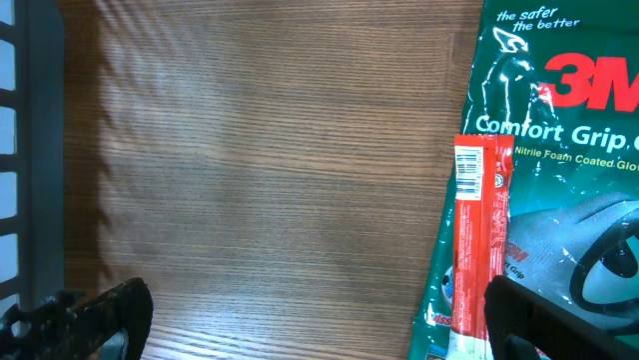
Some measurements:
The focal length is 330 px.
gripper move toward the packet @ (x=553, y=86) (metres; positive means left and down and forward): -0.13, -0.04, 0.12
